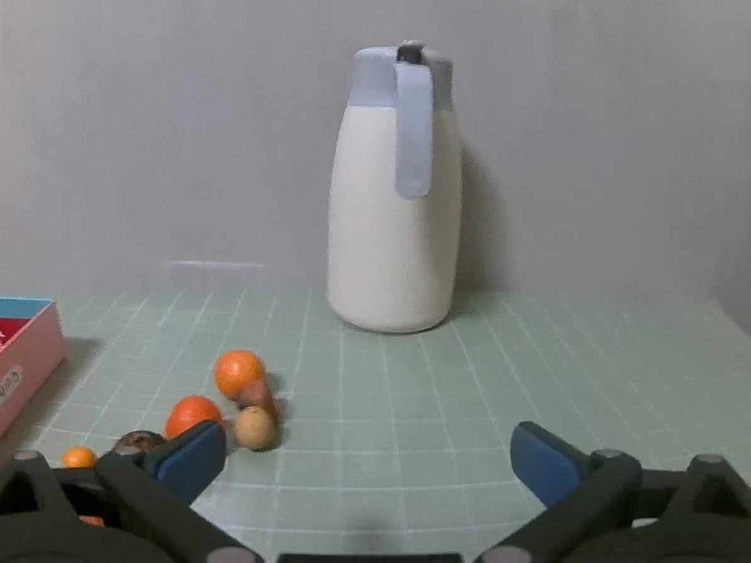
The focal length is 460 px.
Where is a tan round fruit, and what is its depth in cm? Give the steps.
Pixel: (255, 425)
Opposite edges: (254, 405), (254, 449)
Size in pixels = 449 - 405 = 44 px
Real size: about 2.8 cm
Depth = focal length * real size / size in pixels = 460 * 2.8 / 44 = 29.3 cm
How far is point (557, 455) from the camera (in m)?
0.105
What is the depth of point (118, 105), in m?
0.458
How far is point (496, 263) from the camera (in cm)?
55.2
